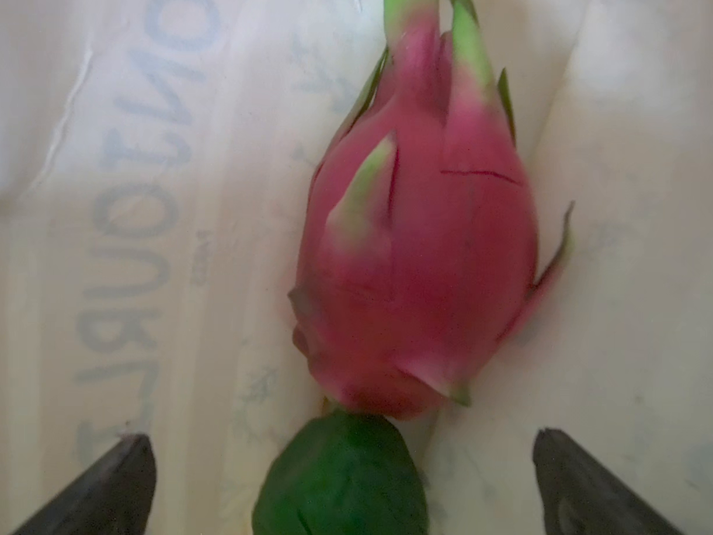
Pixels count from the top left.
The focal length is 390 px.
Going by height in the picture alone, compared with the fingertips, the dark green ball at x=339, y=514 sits lower.
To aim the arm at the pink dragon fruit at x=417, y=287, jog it 2.2 centimeters to the right and 2.2 centimeters up.
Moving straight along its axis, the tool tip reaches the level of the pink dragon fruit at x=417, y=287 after 3.3 centimeters.
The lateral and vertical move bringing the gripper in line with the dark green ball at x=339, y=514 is 0.1 centimeters to the left and 5.1 centimeters down.
